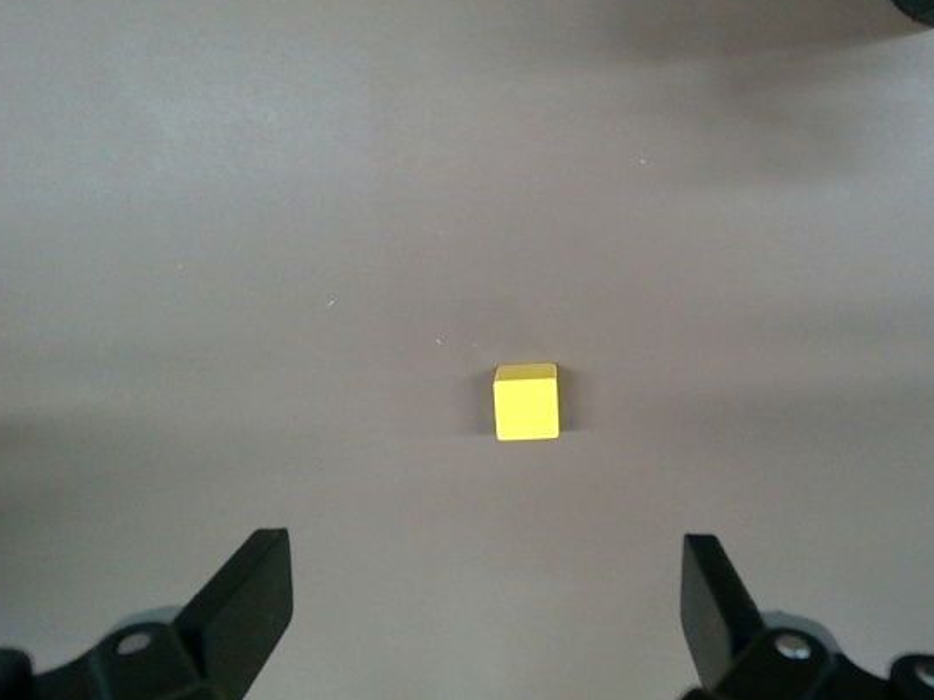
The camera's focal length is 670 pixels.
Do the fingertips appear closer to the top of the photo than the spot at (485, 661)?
yes

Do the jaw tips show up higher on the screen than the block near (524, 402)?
no

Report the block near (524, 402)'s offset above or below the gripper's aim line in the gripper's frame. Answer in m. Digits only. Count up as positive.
-0.05

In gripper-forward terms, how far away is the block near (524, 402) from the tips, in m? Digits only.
0.35

